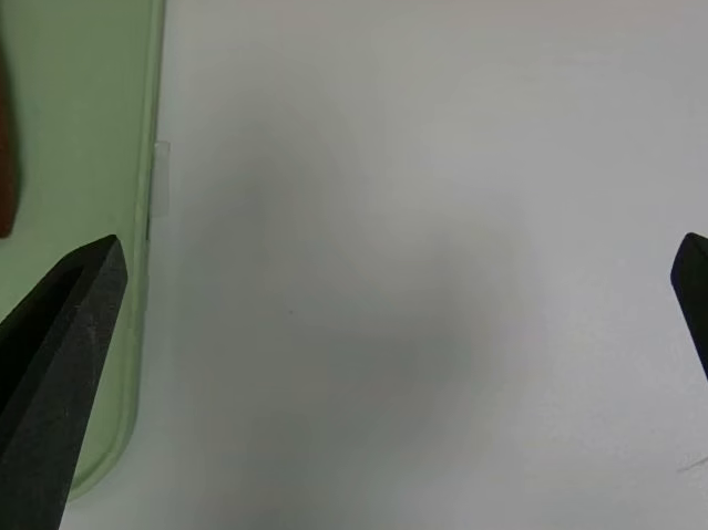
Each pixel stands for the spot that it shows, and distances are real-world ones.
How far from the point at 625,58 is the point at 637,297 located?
9.1 centimetres

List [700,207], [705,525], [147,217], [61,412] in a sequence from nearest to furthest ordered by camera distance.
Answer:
1. [61,412]
2. [705,525]
3. [700,207]
4. [147,217]

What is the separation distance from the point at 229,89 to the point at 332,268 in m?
0.087

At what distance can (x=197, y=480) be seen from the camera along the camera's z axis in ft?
0.842

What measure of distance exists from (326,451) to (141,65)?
173mm

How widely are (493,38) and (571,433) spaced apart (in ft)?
0.497

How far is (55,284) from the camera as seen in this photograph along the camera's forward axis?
0.331ft

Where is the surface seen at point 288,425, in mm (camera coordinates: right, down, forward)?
(-24, 58, 257)

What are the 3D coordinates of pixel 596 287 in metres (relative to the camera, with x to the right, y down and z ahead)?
(0.085, 0.008, 0.256)

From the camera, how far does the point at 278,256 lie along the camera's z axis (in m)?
0.272

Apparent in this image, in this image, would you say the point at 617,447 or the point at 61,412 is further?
the point at 617,447

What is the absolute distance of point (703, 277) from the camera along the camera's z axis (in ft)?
0.362

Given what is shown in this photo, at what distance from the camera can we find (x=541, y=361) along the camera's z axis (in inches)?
9.92

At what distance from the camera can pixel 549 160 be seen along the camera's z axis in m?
0.268

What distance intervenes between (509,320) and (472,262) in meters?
0.025

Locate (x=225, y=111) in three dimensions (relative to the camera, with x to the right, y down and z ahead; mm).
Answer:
(-52, -62, 289)

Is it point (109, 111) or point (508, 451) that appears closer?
point (508, 451)

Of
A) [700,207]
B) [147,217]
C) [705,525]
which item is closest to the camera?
[705,525]

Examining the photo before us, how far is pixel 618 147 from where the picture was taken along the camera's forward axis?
0.875 ft

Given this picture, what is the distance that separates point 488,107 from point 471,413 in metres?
0.115

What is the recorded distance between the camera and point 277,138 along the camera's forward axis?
284mm

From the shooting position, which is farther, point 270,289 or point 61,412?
point 270,289

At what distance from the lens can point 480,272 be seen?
26.2 cm
